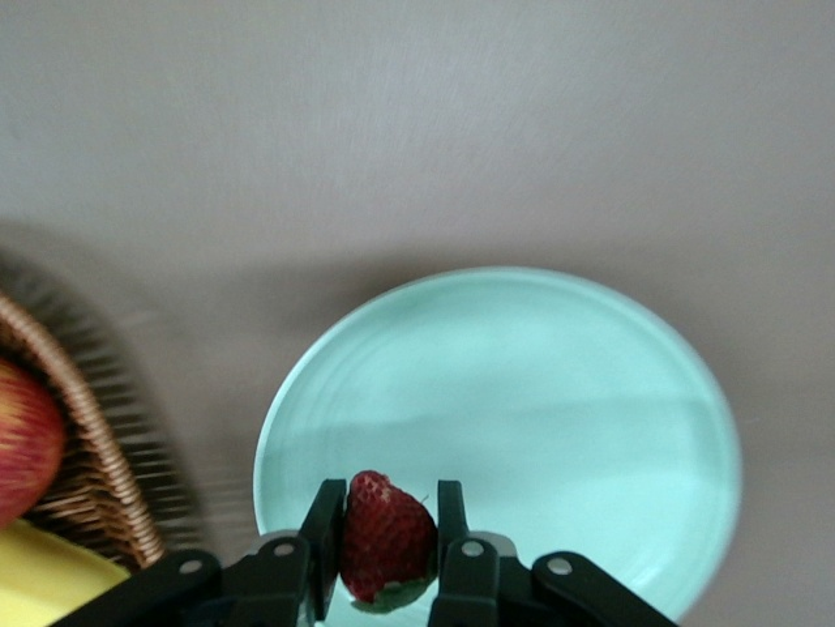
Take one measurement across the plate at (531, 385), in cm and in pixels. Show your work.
Physical size: about 18.5 cm
Edges: (287, 376), (740, 471)
Apparent size = sqrt((740 - 287)^2 + (471 - 376)^2) = 463 px
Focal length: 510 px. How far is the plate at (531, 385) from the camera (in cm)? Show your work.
Depth = focal length * physical size / apparent size = 510 * 18.5 / 463 = 20.4 cm
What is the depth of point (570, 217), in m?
0.205
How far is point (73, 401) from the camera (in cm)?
19.0
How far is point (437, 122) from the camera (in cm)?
19.7
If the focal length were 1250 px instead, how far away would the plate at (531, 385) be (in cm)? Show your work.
Depth = focal length * physical size / apparent size = 1250 * 18.5 / 463 = 49.9 cm
